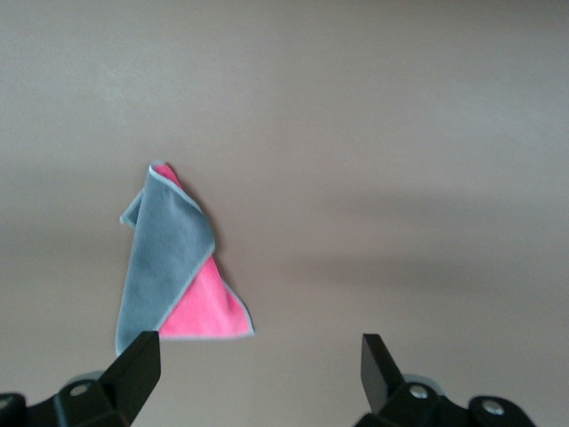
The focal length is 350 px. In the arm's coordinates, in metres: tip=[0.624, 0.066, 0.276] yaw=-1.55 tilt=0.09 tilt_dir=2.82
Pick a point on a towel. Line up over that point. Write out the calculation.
Towel: at (176, 295)
Going straight down, the gripper lands at: (282, 220)
Offset right in the picture ≈ -0.137 m
Offset up in the picture ≈ -0.097 m
Picture right, in the arm's axes = (cos(yaw), sin(yaw)) = (cos(-1.55), sin(-1.55)) = (0.021, -1.000)
Picture up, in the arm's axes = (-sin(yaw), cos(yaw)) = (1.000, 0.021)
Move = offset right × picture right + offset up × picture up = -0.137 × (0.021, -1.000) + (-0.097) × (1.000, 0.021) = (-0.100, 0.135) m
New position = tip + move = (0.624, 0.066) + (-0.100, 0.135) = (0.524, 0.201) m
Length of the move = √((-0.100)² + 0.135²) = 0.168 m
Lined up already (within 0.02 m)? 0.168 ≥ 0.02, so no
